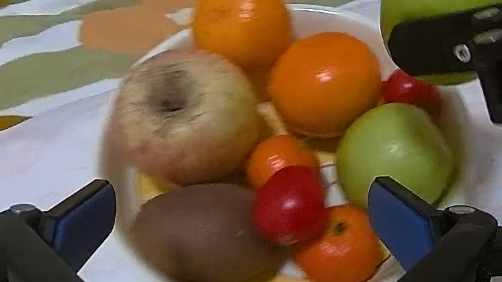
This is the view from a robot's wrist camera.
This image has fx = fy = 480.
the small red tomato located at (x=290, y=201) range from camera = 18.9 centimetres
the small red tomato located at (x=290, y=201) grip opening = 2.9 centimetres
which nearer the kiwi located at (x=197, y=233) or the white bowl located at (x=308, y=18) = the kiwi
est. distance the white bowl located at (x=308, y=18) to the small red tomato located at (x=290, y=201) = 14.4 centimetres
